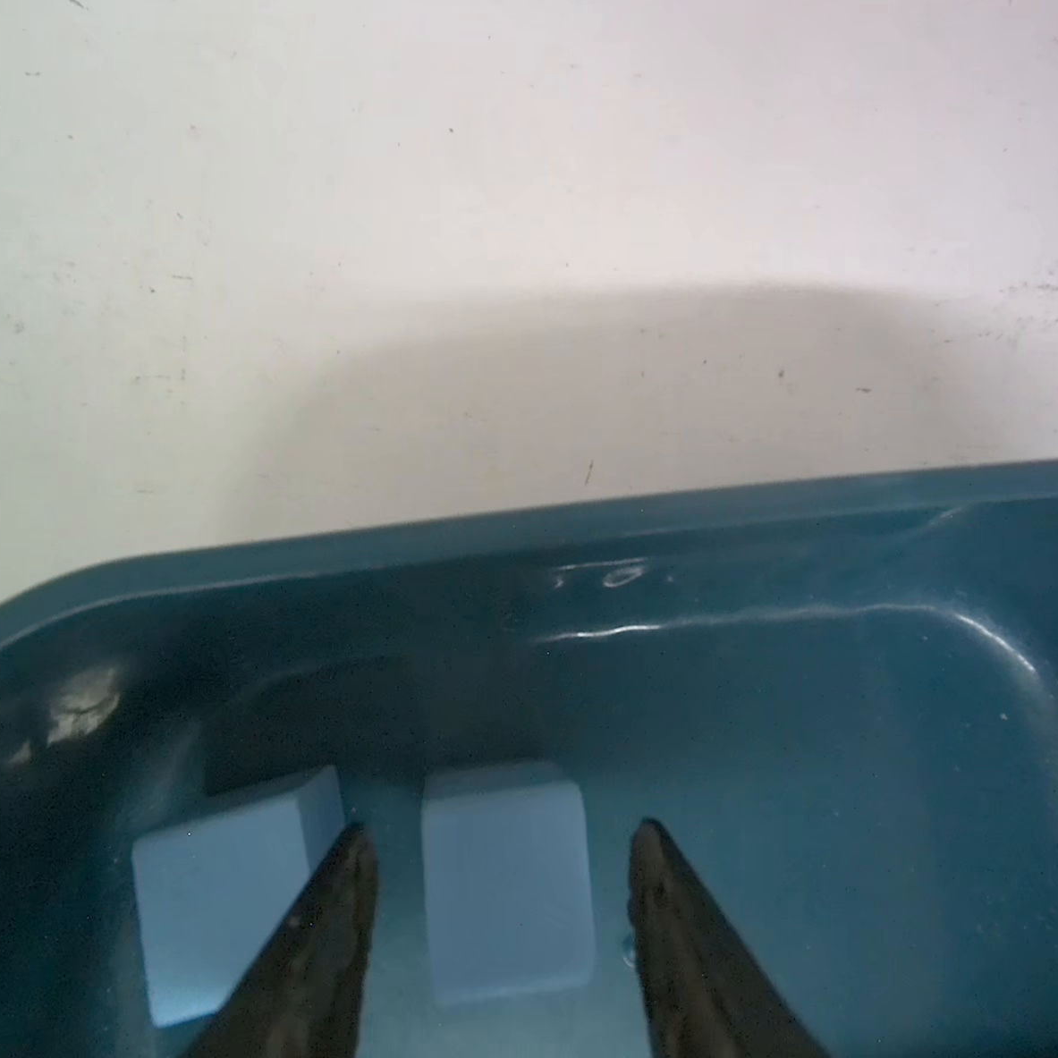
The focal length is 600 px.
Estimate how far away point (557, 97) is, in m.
0.18
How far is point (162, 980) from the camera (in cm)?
10.3
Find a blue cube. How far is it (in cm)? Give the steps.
Location: (509, 896)
Endpoints: (424, 889), (590, 876)
Span in the image = sqrt((590 - 424)^2 + (889 - 876)^2) = 167 px
Real span ≈ 3.0 cm
Depth = focal length * real span / span in the image = 600 * 3.0 / 167 = 10.8 cm
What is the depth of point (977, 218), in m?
0.17
